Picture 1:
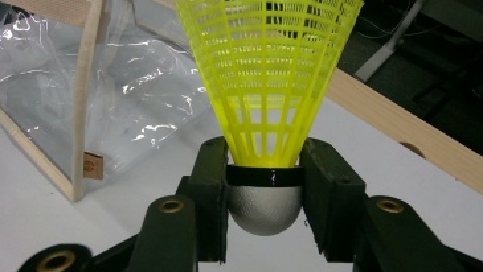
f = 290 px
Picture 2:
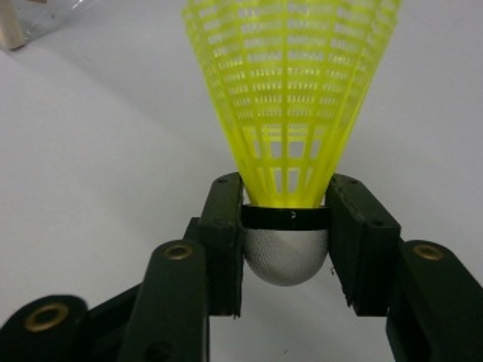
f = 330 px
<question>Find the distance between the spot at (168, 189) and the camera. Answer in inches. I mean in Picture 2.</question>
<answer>around 6.8in</answer>
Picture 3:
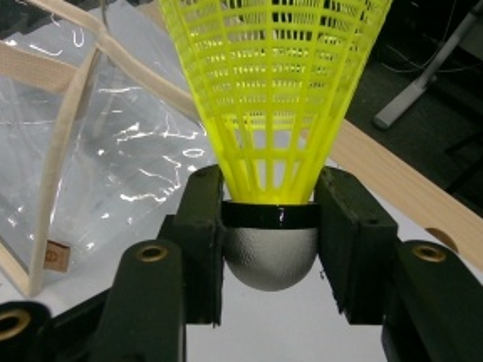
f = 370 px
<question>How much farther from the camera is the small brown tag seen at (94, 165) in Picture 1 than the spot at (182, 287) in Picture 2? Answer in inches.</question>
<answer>8.2in</answer>
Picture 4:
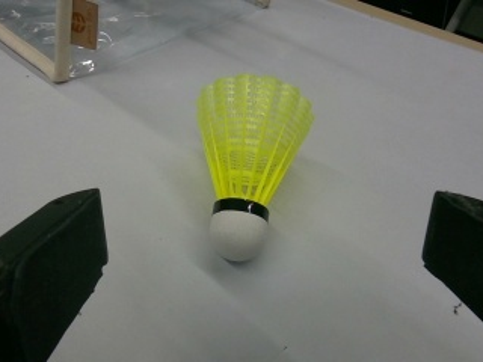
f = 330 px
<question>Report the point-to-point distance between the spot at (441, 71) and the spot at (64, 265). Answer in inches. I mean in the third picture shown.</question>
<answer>around 66.0in</answer>
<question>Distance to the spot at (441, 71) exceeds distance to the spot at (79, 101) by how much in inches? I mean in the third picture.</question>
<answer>around 51.5in</answer>
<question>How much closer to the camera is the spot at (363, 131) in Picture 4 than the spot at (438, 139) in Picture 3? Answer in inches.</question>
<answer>46.1in</answer>
